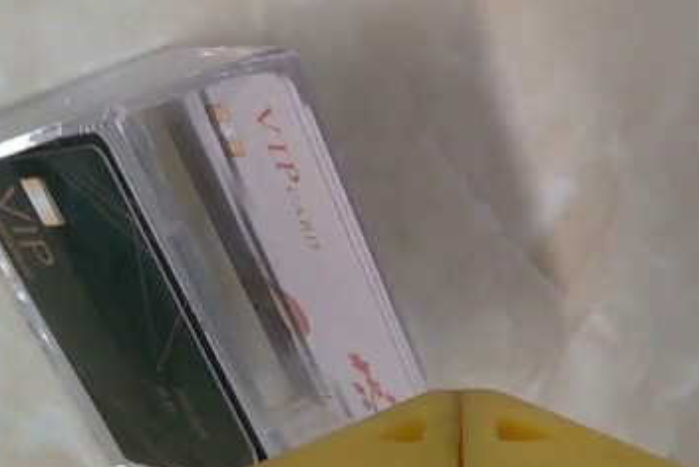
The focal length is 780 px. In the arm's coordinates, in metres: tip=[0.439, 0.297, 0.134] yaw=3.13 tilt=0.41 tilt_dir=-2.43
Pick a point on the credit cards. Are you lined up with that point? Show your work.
Credit cards: pixel (310, 245)
Going straight down, the gripper lands at: (365, 266)
Error right in the picture ≈ -0.008 m
Error up in the picture ≈ 0.002 m
Picture right, in the arm's axes = (cos(yaw), sin(yaw)) = (cos(3.13), sin(3.13)) = (-1.000, 0.012)
Picture up, in the arm's axes = (-sin(yaw), cos(yaw)) = (-0.012, -1.000)
Move = error right * picture right + error up * picture up = -0.008 * (-1.000, 0.012) + 0.002 * (-0.012, -1.000) = (0.008, -0.002) m
New position = tip + move = (0.439, 0.297) + (0.008, -0.002) = (0.447, 0.295) m
Length of the move = sqrt(0.008^2 + (-0.002)^2) = 0.008 m
Lined up (within 0.02 m)? 0.008 < 0.02, so yes
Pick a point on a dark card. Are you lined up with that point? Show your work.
Dark card: pixel (122, 314)
Going straight down, the gripper lands at: (365, 266)
Error right in the picture ≈ -0.047 m
Error up in the picture ≈ -0.017 m
Picture right, in the arm's axes = (cos(yaw), sin(yaw)) = (cos(3.13), sin(3.13)) = (-1.000, 0.012)
Picture up, in the arm's axes = (-sin(yaw), cos(yaw)) = (-0.012, -1.000)
Move = error right * picture right + error up * picture up = -0.047 * (-1.000, 0.012) + (-0.017) * (-0.012, -1.000) = (0.047, 0.016) m
New position = tip + move = (0.439, 0.297) + (0.047, 0.016) = (0.486, 0.313) m
Length of the move = sqrt(0.047^2 + 0.016^2) = 0.050 m
Lined up (within 0.02 m)? 0.050 >= 0.02, so no
